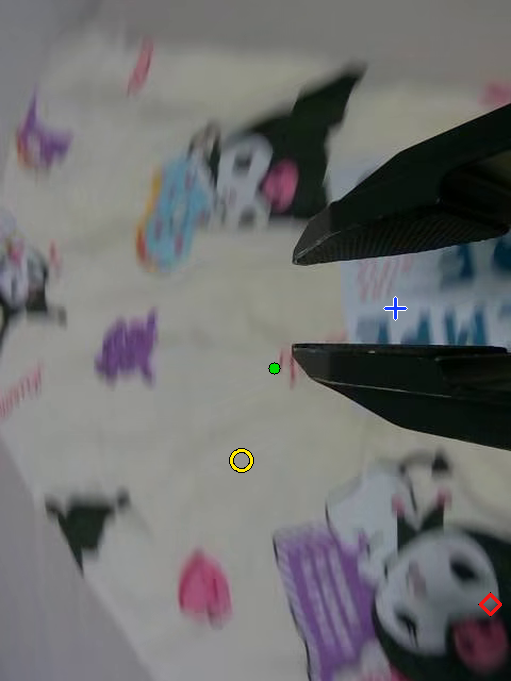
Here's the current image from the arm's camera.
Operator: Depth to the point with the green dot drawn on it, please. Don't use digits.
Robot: Forty-two centimetres
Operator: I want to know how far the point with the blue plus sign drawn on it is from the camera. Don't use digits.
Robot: Thirty-three centimetres
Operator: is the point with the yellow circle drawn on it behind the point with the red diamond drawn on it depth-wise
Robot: Yes
